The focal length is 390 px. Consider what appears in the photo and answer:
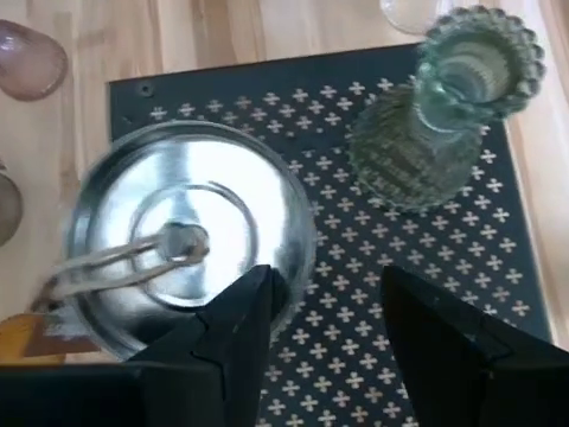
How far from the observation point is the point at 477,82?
12.3 centimetres

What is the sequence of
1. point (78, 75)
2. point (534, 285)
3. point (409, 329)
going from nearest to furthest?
point (409, 329) → point (534, 285) → point (78, 75)

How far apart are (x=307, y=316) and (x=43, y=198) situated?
0.293 m

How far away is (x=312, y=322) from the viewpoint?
0.196 metres

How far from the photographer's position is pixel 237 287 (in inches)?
3.50

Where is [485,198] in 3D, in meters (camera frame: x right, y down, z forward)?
(0.107, -0.008, 0.200)

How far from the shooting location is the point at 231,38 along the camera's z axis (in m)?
0.374

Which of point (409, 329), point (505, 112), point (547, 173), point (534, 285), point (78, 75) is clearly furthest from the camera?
point (78, 75)

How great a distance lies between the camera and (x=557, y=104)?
1.129 ft

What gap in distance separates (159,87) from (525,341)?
215 mm

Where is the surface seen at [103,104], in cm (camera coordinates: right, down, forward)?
(-17.2, -10.3, 37.0)

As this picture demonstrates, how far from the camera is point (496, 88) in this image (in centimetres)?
12.1

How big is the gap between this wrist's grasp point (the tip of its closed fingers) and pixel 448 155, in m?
0.095

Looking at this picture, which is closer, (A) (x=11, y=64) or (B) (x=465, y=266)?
(B) (x=465, y=266)

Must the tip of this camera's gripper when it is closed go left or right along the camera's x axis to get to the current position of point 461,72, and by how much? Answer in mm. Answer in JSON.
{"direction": "right", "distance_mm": 44}

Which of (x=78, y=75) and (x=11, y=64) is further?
(x=78, y=75)

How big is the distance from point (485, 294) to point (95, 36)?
40.7cm

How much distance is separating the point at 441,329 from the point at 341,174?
0.142 metres

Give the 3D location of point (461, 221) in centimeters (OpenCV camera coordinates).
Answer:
(9.4, 0.4, 19.9)

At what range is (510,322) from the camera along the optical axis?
19.1 cm

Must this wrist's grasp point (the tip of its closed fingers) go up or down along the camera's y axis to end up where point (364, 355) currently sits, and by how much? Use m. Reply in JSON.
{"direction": "down", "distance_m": 0.053}

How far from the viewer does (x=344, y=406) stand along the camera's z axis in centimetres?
18.8

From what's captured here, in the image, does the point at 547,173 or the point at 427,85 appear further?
the point at 547,173

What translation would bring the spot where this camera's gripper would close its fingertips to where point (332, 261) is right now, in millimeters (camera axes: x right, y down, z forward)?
(11, 6, 91)

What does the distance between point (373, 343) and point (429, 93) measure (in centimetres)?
12.5

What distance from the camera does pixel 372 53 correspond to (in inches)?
8.48

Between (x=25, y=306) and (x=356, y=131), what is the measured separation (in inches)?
12.89
